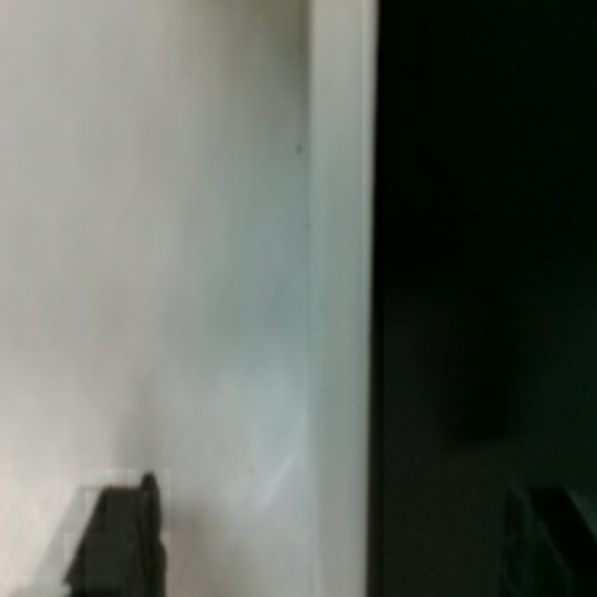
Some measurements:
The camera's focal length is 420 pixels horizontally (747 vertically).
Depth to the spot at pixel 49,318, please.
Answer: 85 mm
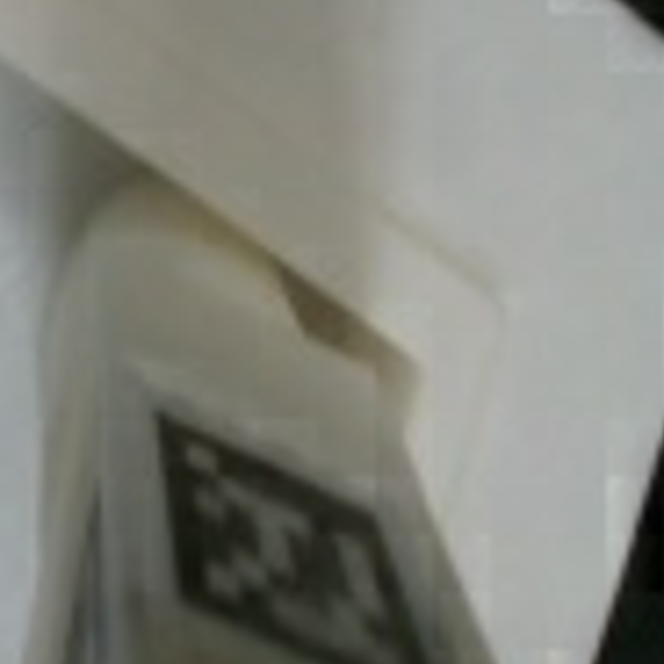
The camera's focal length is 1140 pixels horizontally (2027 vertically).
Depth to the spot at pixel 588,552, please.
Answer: 134 mm
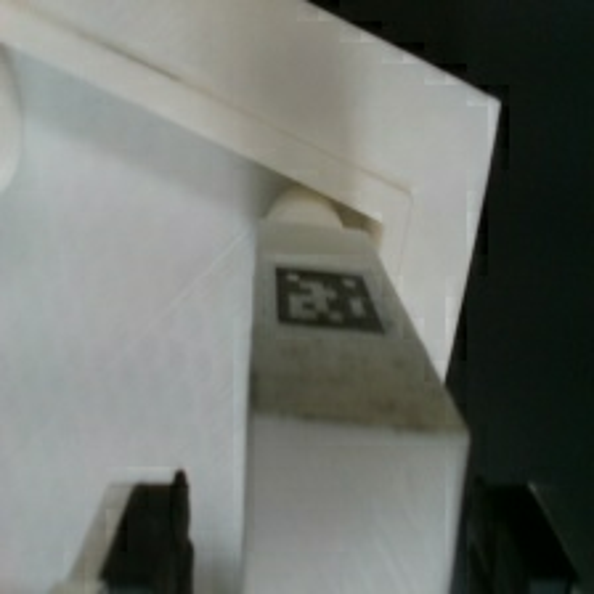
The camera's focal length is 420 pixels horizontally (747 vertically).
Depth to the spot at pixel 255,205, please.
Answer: 148 mm
